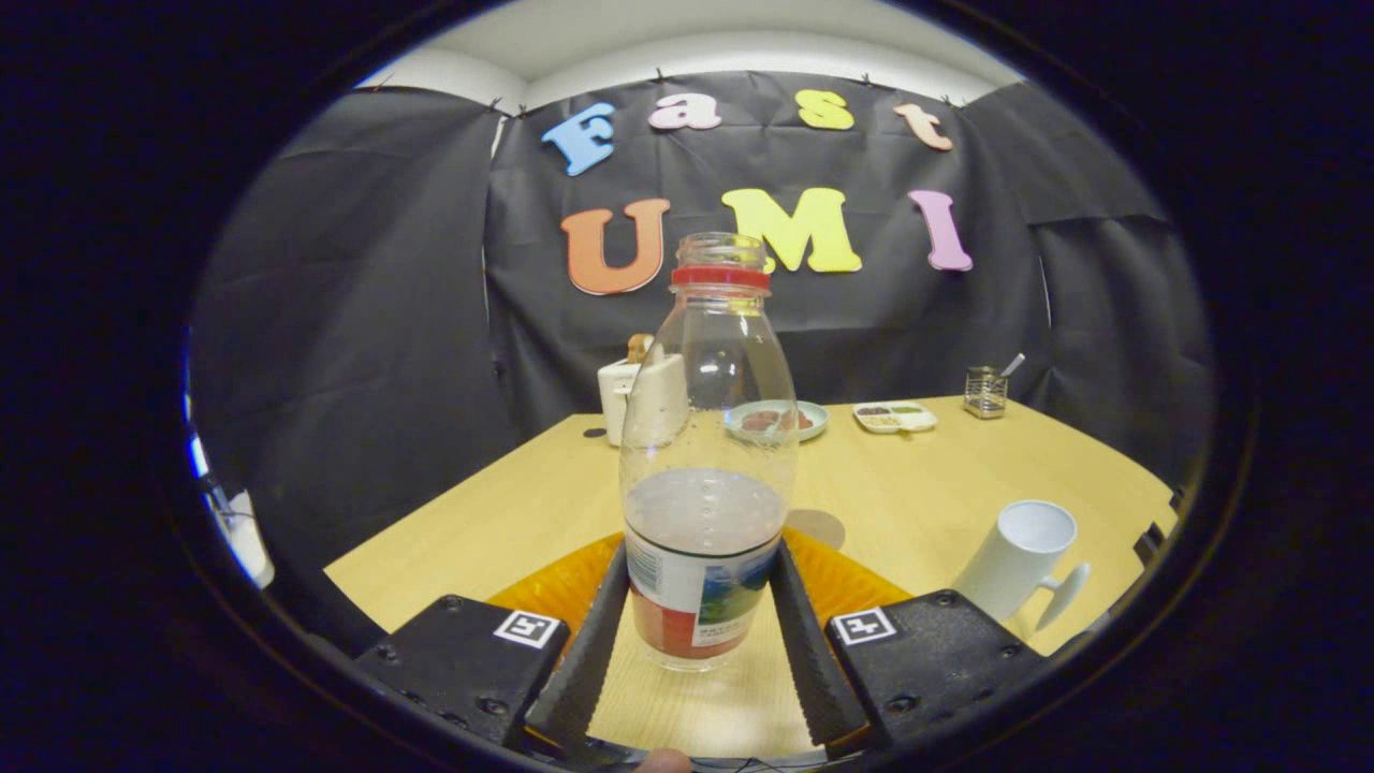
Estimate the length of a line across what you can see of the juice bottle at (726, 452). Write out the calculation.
True size: about 5.5 cm
Opposite edges: (622, 448), (796, 455)
Apparent size = sqrt((796 - 622)^2 + (455 - 448)^2) = 174 px
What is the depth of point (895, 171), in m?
0.731
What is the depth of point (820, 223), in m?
0.788
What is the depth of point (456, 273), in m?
0.768
